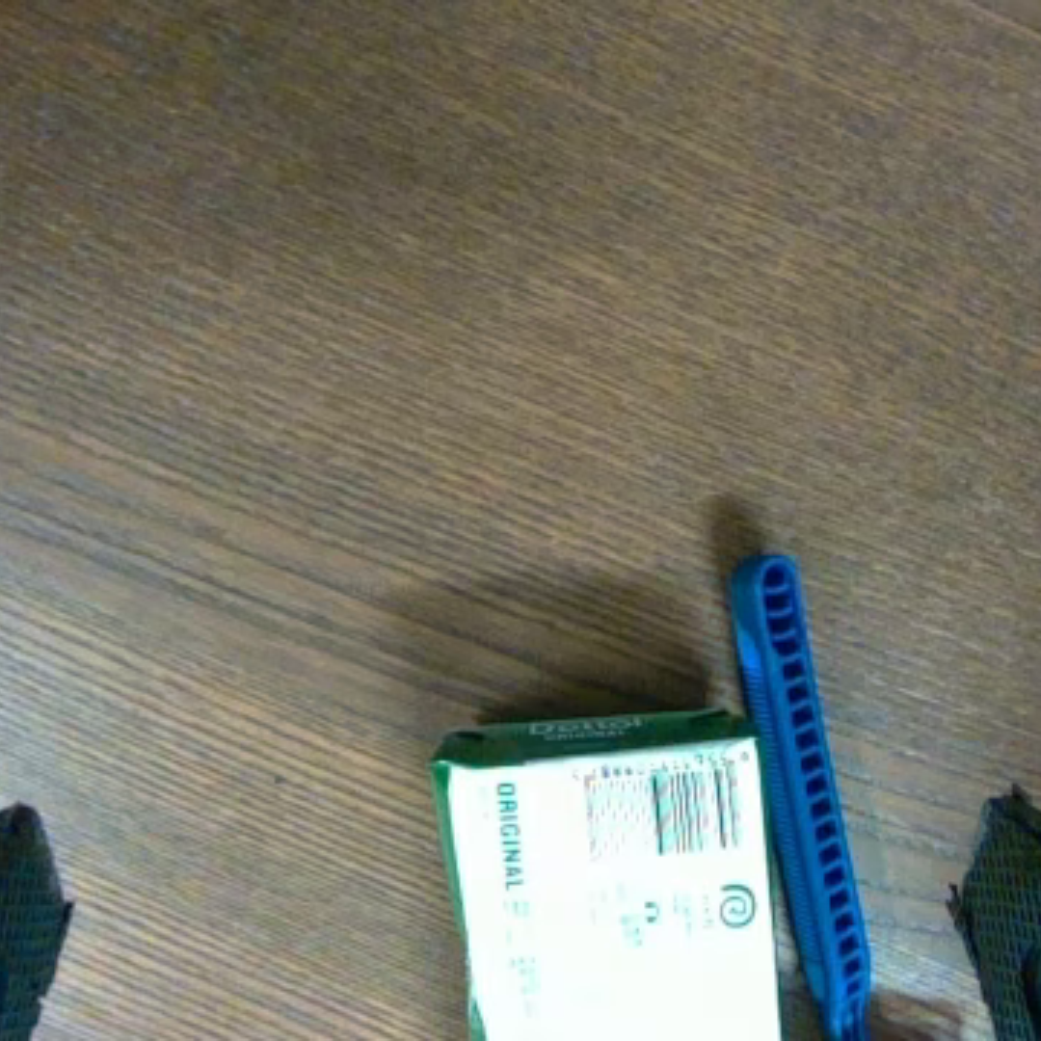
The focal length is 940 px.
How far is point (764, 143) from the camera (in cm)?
18.2
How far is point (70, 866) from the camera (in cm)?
18.3
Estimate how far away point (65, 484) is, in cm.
18.3
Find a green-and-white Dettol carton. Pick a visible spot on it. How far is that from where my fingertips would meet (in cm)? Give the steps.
Where the fingertips would meet: at (511, 855), depth ~ 9.5 cm
Green-and-white Dettol carton: at (605, 840), depth ~ 15.5 cm
Forward = object depth - fingertip depth = 15.5 - 9.5 = 6.0 cm
Right of the fingertips ~ 1.5 cm
Down from the fingertips ~ 1.9 cm
Straight-line distance = sqrt(forward**2 + right**2 + down**2) = sqrt(6.0**2 + 1.5**2 + 1.9**2) = 6.5 cm
